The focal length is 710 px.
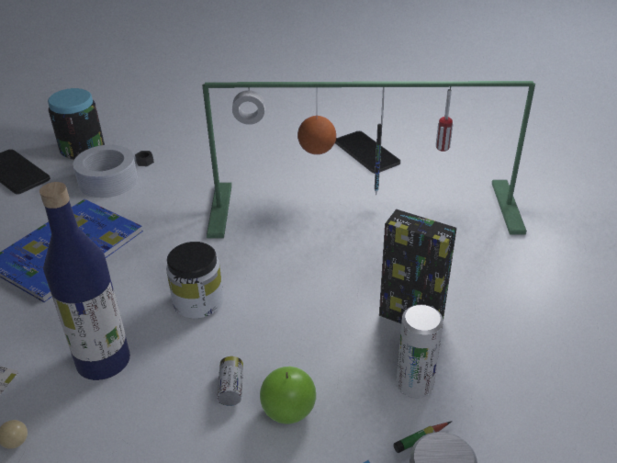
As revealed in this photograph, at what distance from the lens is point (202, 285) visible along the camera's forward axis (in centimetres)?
105.6

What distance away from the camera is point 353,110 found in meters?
1.605

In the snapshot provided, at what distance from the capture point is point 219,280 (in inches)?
42.84

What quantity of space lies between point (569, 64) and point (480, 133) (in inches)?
17.62

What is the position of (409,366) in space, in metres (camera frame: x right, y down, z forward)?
(0.134, 0.178, 0.932)

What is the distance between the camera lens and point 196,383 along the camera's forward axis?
1.002 meters

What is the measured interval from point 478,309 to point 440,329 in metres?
0.230

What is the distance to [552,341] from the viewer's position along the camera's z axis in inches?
41.24

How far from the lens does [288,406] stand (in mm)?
903

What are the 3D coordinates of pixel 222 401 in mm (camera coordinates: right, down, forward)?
(-116, 230, 963)

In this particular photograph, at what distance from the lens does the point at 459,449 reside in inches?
30.69

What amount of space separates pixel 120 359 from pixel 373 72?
1.034 m

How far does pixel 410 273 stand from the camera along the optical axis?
101.1 centimetres

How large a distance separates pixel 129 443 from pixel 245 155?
2.275 feet

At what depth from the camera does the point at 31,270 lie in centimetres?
117.7

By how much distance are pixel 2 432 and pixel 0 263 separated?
1.213 feet

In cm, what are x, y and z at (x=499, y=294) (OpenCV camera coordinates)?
(30.7, 10.2, 112.9)
